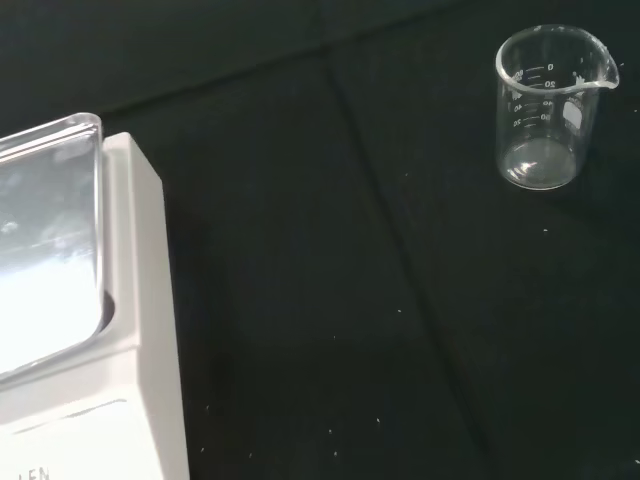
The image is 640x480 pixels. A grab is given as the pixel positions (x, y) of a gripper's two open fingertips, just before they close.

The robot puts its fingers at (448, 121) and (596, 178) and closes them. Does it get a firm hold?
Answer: No

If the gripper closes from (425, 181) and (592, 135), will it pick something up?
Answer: No

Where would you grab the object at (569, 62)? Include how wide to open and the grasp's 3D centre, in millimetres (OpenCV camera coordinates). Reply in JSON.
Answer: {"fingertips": [[473, 97], [633, 104]], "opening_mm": 81, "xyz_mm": [123, -76, 333]}

